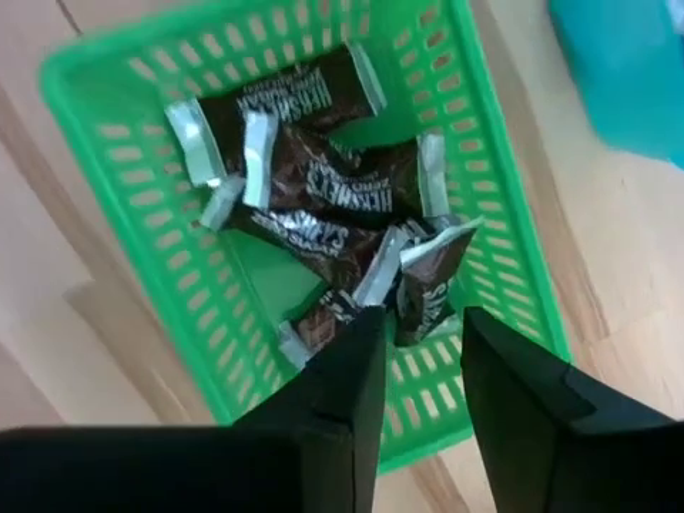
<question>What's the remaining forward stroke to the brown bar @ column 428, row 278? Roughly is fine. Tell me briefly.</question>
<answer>Roughly 6 cm.</answer>
